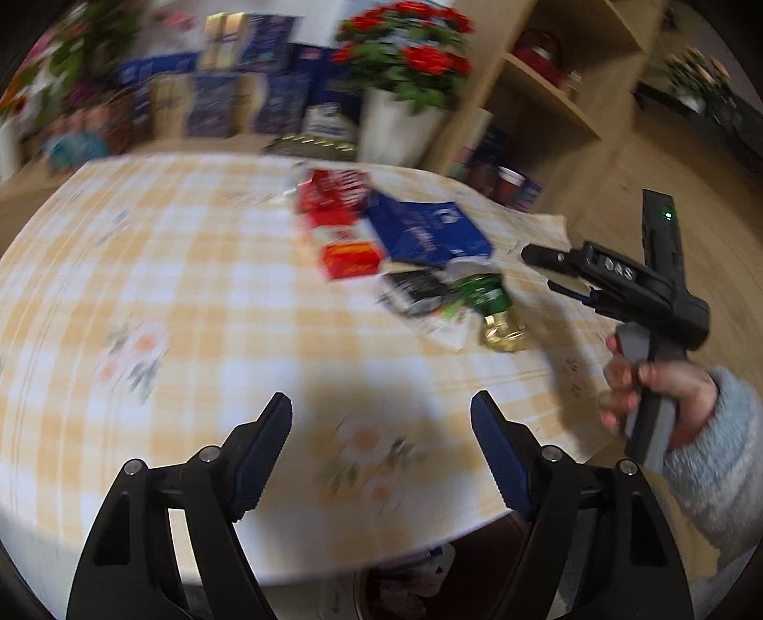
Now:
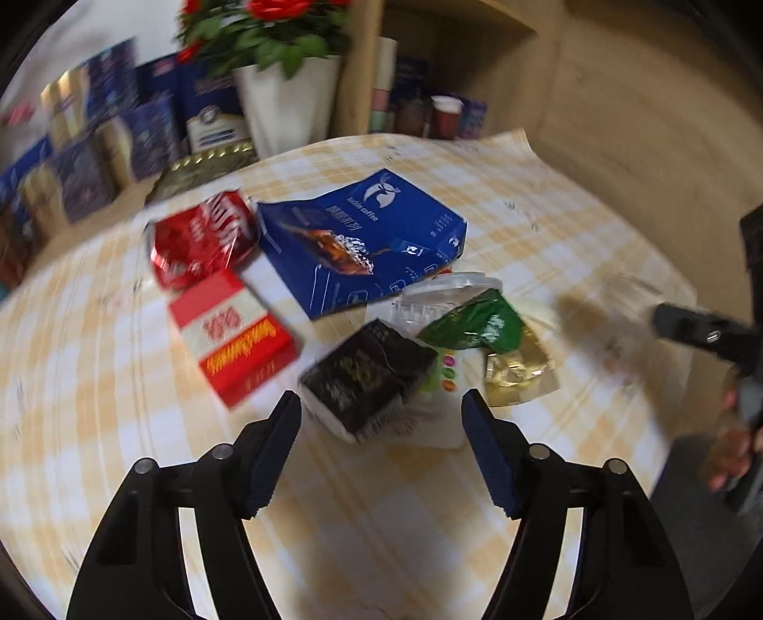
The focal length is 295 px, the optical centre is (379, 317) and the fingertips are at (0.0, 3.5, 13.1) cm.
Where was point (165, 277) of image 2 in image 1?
[306, 198]
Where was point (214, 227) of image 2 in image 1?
[340, 187]
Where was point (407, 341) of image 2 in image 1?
[443, 284]
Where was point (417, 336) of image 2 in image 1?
[449, 285]
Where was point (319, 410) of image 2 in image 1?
[394, 292]
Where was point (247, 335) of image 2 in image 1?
[355, 246]
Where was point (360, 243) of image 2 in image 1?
[431, 235]
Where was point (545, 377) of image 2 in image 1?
[517, 343]
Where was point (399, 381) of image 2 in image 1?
[439, 293]
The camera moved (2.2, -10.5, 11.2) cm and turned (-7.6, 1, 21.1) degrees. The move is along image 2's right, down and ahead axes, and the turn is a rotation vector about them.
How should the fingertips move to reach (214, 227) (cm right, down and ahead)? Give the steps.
Match in image 1: (340, 187)
Lens distortion: too large to triangulate
Depth ≈ 21.1 cm
Right of the camera ≈ -13.8 cm
Down from the camera ≈ -7.6 cm
From the fingertips = (right, down, depth) − fingertips = (-13.8, -7.6, 21.1) − (0.0, 3.5, 13.1) = (-13.8, -11.1, 8.0) cm
Between the fingers? no
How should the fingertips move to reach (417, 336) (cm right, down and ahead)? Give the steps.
Match in image 1: (449, 285)
Lens distortion: small
Corrected for the turn = (449, 285) rotated by (7.6, -1, -21.1) degrees = (422, 223)
Shift in y = 223 − 336 = -113 px
Pixels from centre = 223 − 317 = -94 px
Depth = (focal length × move down − pixels from centre × move ahead) ÷ shift = (295 × (-10.5) − (-94) × 11.2) ÷ (-113) = (-3097.5 − (-1052.8)) ÷ (-113) = -2044.7 ÷ (-113) = 18.1 cm
Right of the camera = (x − centre x) × depth ÷ focal length = (417 − 379) × 18.1 ÷ 295 = 2.3 cm
Down from the camera = (y − centre y) × depth ÷ focal length = (336 − 317) × 18.1 ÷ 295 = 1.2 cm
From the fingertips = (right, down, depth) − fingertips = (2.3, 1.2, 18.1) − (0.0, 3.5, 13.1) = (2.3, -2.3, 5.0) cm
Between the fingers? no
